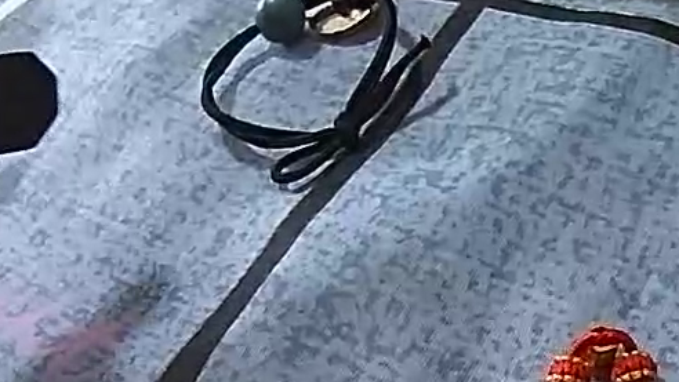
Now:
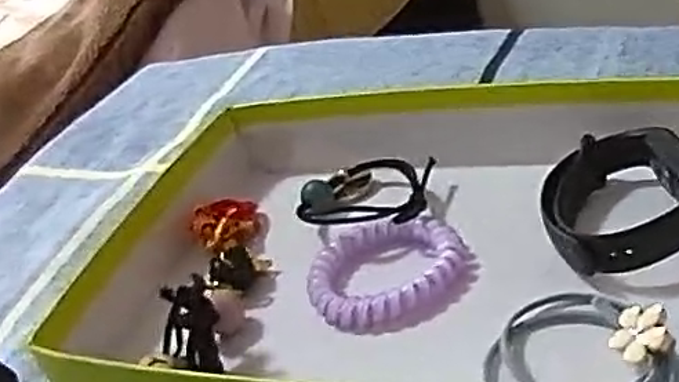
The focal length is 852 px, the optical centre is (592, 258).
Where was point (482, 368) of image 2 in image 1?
out of view
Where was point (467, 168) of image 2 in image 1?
out of view
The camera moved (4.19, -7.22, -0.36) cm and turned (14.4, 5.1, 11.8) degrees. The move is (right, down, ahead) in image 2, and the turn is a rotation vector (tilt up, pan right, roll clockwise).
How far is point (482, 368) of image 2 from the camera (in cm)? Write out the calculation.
Same point in image 1: out of view, so can't triangulate
Depth by eye ≈ 24.2 cm
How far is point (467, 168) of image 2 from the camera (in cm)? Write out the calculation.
Same point in image 1: out of view, so can't triangulate
Depth by eye ≈ 32.8 cm
